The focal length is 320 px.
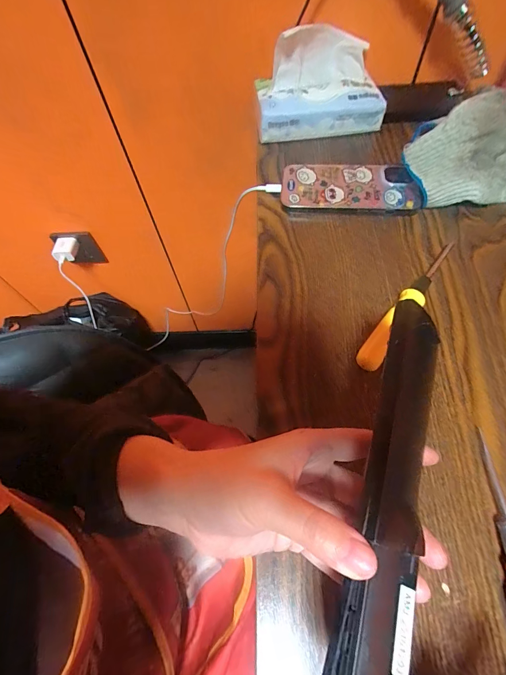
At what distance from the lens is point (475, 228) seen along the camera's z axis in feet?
1.028

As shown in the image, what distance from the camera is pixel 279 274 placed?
30.3 centimetres

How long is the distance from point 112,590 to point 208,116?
654 mm

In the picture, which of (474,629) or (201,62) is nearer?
(474,629)

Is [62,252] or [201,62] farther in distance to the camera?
[62,252]

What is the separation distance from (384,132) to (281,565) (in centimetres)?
46.3

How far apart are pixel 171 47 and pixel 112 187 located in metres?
0.403

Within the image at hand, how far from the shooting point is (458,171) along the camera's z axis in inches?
11.96

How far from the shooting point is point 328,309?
0.286 m

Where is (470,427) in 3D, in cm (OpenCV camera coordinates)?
(15.7, 6.5, 23.0)

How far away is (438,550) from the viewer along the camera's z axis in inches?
6.08

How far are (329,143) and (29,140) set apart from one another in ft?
1.550

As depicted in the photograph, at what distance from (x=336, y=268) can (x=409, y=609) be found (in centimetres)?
24.9

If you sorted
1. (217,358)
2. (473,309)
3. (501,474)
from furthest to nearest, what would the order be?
(217,358), (473,309), (501,474)

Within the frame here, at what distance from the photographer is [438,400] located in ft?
0.792

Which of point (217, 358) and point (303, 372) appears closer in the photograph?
point (303, 372)

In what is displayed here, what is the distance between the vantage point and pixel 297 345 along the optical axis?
10.74 inches

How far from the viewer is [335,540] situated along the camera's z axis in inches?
5.13

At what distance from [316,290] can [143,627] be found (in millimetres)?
333

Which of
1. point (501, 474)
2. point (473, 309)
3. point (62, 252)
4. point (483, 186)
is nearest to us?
point (501, 474)

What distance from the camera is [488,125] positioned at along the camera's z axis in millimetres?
291

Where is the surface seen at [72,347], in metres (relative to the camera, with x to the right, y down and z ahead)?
(-0.284, 0.016, 0.504)

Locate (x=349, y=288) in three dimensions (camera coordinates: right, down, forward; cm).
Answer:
(8.9, -4.5, 29.6)
